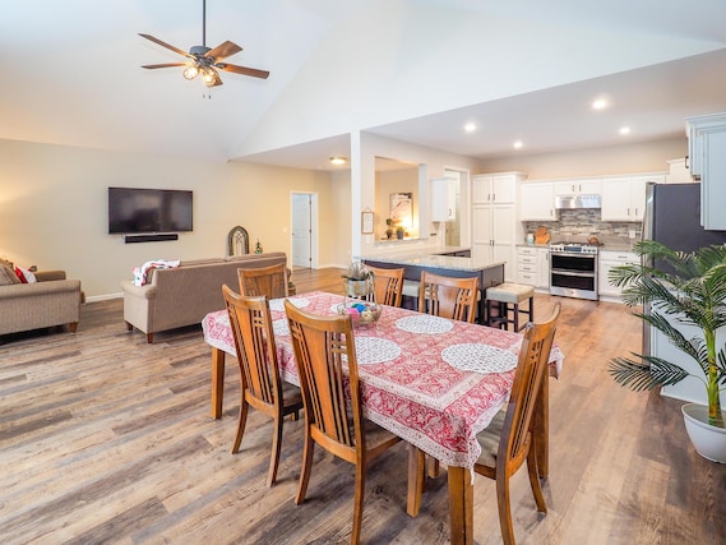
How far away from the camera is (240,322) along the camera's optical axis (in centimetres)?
208

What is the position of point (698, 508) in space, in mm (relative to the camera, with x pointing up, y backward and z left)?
(-1108, -1864, -1574)

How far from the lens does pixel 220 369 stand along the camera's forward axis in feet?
8.77

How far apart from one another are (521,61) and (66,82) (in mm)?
5595

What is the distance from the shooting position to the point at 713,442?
2.17 meters

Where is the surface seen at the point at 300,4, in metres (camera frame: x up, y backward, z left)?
(3.39, -5.08, 0.79)

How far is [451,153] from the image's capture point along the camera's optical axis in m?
7.17

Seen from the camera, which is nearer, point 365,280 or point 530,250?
point 365,280

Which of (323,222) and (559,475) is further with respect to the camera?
(323,222)

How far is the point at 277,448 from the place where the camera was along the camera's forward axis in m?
2.08

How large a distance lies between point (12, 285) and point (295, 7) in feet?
15.3

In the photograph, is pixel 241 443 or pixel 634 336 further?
pixel 634 336

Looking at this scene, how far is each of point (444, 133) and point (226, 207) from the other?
4.95 metres

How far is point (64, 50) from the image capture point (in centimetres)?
481

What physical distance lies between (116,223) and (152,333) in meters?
3.55

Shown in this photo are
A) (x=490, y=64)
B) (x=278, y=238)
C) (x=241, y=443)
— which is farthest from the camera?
(x=278, y=238)

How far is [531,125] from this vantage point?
520 centimetres

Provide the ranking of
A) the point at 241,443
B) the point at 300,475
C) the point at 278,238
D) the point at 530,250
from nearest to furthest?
1. the point at 300,475
2. the point at 241,443
3. the point at 530,250
4. the point at 278,238

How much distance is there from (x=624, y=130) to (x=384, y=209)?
5355 millimetres

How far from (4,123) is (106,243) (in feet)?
7.00

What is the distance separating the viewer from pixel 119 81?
5.49 metres

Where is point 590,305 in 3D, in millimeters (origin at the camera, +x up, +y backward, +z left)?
(-498, -5954, -3393)

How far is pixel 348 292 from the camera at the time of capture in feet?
8.24
